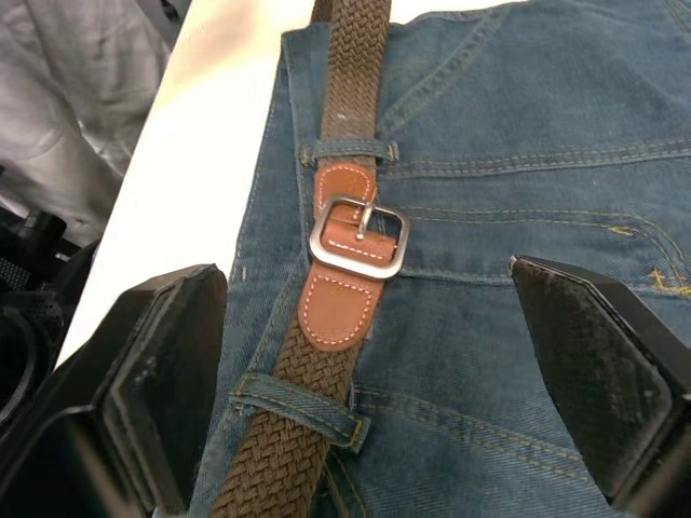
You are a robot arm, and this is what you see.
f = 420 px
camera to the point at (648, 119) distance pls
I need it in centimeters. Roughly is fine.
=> Approx. 21 cm
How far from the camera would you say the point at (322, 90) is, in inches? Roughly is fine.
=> Approx. 10 in
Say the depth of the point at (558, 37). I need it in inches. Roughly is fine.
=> Approx. 10 in
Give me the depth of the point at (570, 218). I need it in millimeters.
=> Approx. 193 mm
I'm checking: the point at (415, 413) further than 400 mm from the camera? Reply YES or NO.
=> NO
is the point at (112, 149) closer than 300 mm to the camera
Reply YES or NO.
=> NO
